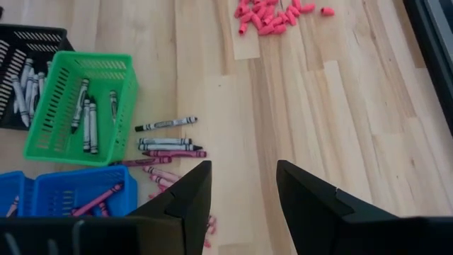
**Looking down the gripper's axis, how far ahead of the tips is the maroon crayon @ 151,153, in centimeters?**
19.7 centimeters

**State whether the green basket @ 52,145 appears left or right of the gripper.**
left

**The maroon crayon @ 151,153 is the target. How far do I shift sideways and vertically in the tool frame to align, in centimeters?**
left 11.4 centimeters; down 9.1 centimeters

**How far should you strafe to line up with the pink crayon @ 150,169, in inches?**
left 4.5 inches

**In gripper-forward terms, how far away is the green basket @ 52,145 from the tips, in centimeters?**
19.1 centimeters

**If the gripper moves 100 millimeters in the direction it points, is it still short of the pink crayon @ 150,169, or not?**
yes

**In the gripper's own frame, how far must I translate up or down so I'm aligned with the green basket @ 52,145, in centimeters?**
down 7.7 centimeters

